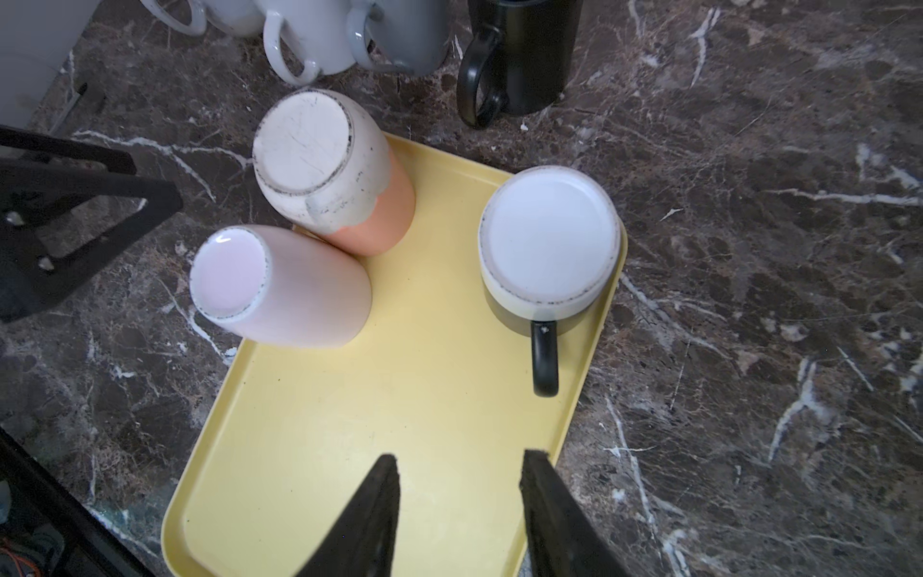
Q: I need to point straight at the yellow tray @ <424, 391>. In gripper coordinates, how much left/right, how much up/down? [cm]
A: The alignment correction needed for the yellow tray @ <424, 391> in the tool frame is 2.7 cm left and 9.9 cm down.
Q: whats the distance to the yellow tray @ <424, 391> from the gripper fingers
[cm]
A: Roughly 16.8 cm.
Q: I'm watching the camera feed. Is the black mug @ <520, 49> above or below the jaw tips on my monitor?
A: In the 2D image, the black mug @ <520, 49> is above the jaw tips.
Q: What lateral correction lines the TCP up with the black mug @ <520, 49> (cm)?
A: Roughly 4.4 cm right for the black mug @ <520, 49>.
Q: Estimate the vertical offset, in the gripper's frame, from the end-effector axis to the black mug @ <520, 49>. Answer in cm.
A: The gripper's vertical error to the black mug @ <520, 49>, expressed in its own frame, is 12.3 cm up.
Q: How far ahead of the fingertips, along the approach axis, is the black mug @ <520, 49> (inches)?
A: Around 8.0 in forward.
